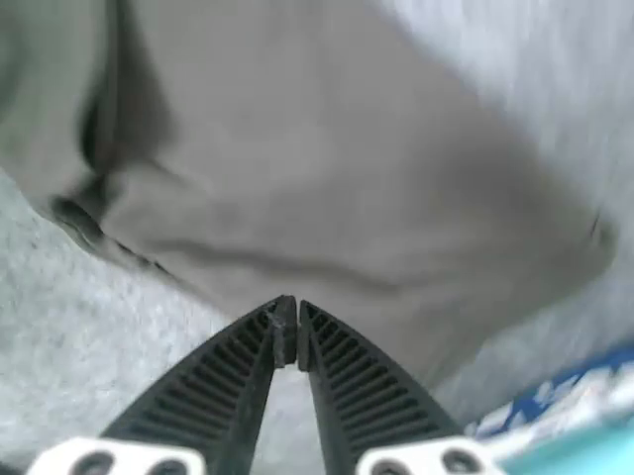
[INFO] extra depth of the surface at (199, 336) over the surface at (328, 398) (inches): 5.5
[INFO] depth of the surface at (251, 306) (inches): 8.9
[INFO] farther of the surface at (257, 201) and the surface at (239, 329): surface at (257, 201)
[INFO] range to the surface at (167, 350) (inches): 9.2
[INFO] the surface at (257, 201) ↔ the surface at (167, 350) distance (inches): 3.8
[INFO] the surface at (378, 290) z distance from camera (inches): 8.8
